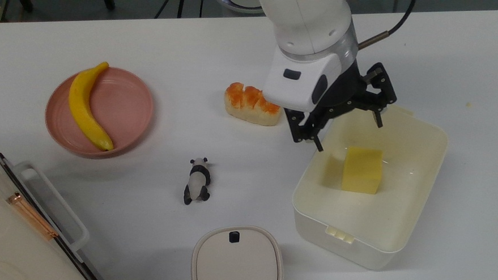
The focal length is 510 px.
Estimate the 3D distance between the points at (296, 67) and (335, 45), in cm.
4.8
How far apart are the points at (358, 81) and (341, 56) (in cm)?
7.5
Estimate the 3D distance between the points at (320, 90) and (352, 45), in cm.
6.5
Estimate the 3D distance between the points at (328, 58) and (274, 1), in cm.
8.9
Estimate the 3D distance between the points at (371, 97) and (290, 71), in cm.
18.3
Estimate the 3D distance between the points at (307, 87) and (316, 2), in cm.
9.1
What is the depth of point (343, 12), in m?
0.532
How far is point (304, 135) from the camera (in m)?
0.711
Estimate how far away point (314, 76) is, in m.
0.548
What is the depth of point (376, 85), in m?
0.663
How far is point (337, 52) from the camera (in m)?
0.551
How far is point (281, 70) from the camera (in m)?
0.565
